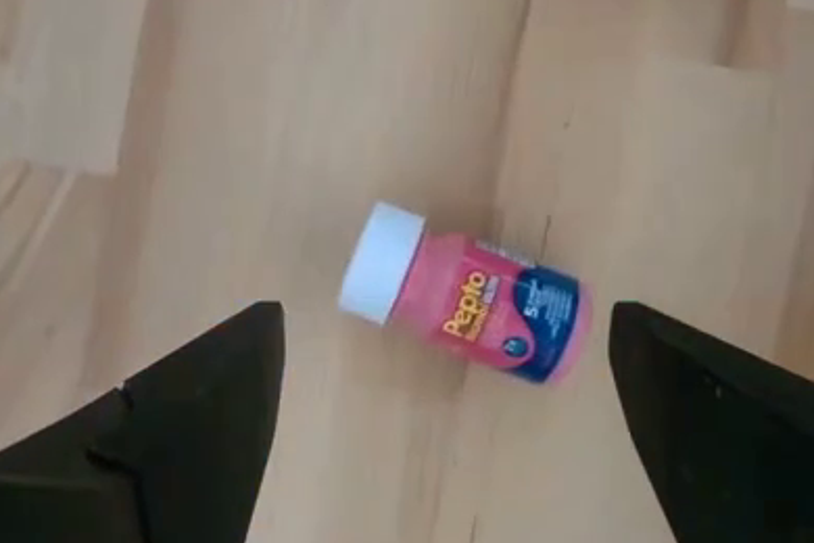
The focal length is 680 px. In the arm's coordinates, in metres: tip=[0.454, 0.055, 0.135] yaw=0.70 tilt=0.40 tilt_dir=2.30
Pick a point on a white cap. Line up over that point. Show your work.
White cap: at (393, 228)
Where the gripper would land: (430, 283)
Offset right in the picture ~ -0.011 m
Offset up in the picture ~ 0.017 m
Picture right, in the arm's axes = (cos(yaw), sin(yaw)) = (cos(0.70), sin(0.70)) = (0.765, 0.644)
Picture up, in the arm's axes = (-sin(yaw), cos(yaw)) = (-0.644, 0.765)
Move = offset right * picture right + offset up * picture up = -0.011 * (0.765, 0.644) + 0.017 * (-0.644, 0.765) = (-0.019, 0.006) m
Goal = tip + move = (0.454, 0.055) + (-0.019, 0.006) = (0.435, 0.061) m
Length of the move = sqrt((-0.019)**2 + 0.006**2) = 0.01992 m
Already lined up (within 0.02 m)? 0.01992 < 0.02, so yes
